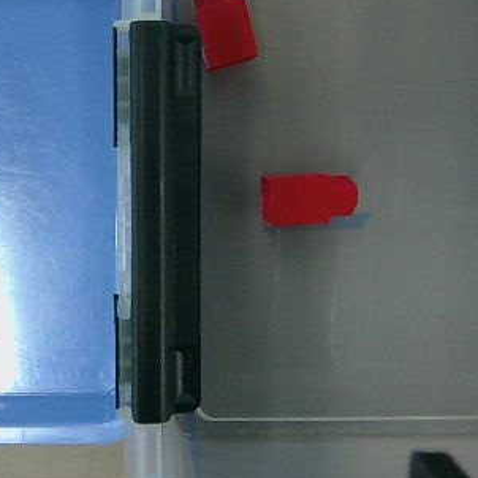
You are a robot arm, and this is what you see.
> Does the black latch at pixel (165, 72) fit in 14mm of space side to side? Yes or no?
No.
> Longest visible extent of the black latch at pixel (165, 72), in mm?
Roughly 176mm.
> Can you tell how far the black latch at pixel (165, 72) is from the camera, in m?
Roughly 0.320m.
